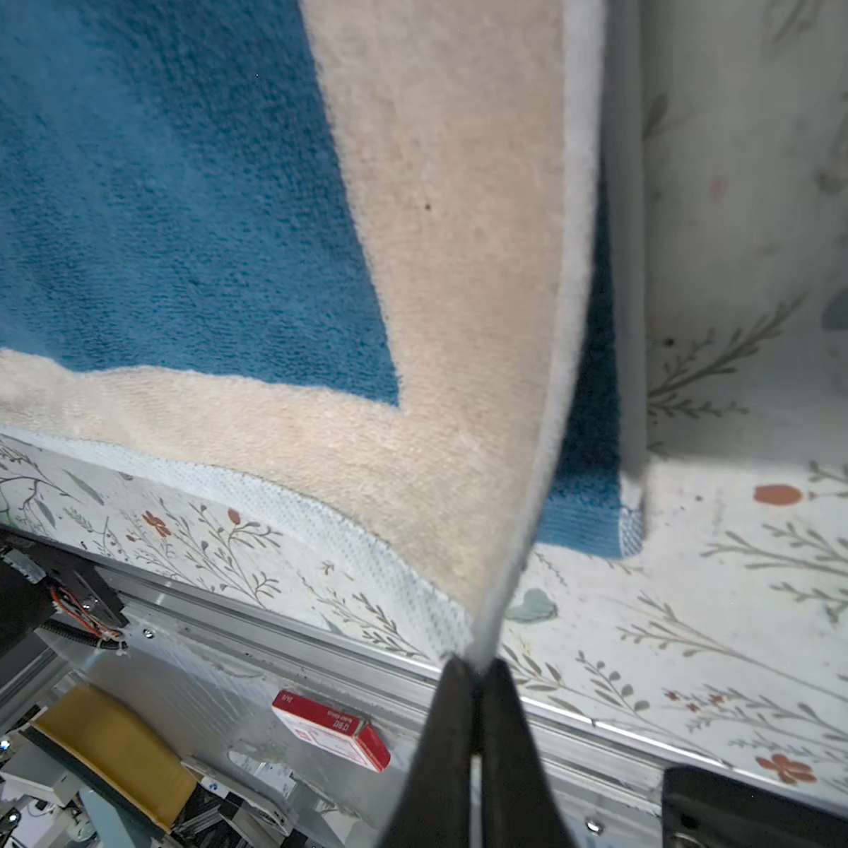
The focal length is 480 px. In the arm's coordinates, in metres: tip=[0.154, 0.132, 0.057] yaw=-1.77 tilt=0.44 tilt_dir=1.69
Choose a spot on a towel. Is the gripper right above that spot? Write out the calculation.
Towel: at (208, 234)
Where the gripper would land: (544, 518)
Offset right in the image ≈ -0.080 m
Offset up in the image ≈ 0.066 m
Image right, in the arm's axes = (cos(yaw), sin(yaw)) = (cos(-1.77), sin(-1.77)) = (-0.198, -0.980)
Image up, in the arm's axes = (-sin(yaw), cos(yaw)) = (0.980, -0.198)
Move = offset right × image right + offset up × image up = -0.080 × (-0.198, -0.980) + 0.066 × (0.980, -0.198) = (0.081, 0.065) m
Target = tip + move = (0.154, 0.132) + (0.081, 0.065) = (0.235, 0.197) m
Distance to move = √(0.081² + 0.065²) = 0.104 m
Lined up (within 0.02 m)? 0.104 ≥ 0.02, so no
